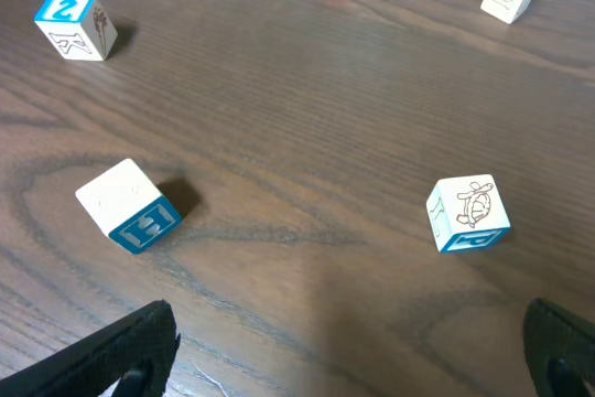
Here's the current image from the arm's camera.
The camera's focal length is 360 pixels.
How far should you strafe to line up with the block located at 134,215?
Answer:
Left 9.9 centimeters.
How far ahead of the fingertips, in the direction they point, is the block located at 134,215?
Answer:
About 7.6 centimeters.
